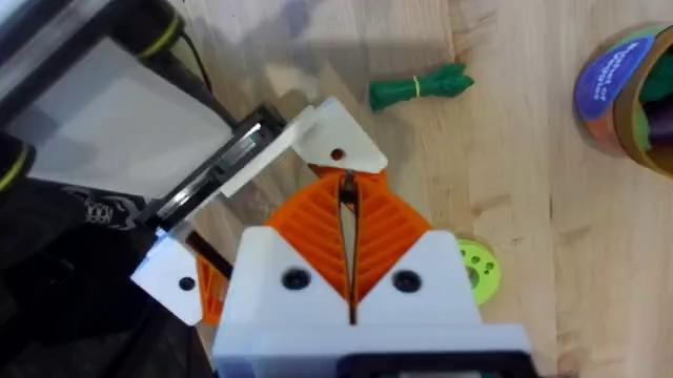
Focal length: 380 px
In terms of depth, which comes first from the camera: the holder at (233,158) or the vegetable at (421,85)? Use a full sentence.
Of the vegetable at (421,85) and the holder at (233,158), the one nearer the lens is the holder.
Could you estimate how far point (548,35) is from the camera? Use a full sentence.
The estimated depth of point (548,35) from the camera is 37.9 centimetres.
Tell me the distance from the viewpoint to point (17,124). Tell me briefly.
Point (17,124) lies at roughly 11.7 centimetres from the camera.
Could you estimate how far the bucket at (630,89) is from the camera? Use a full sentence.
By my estimate, the bucket at (630,89) is 30.9 centimetres from the camera.
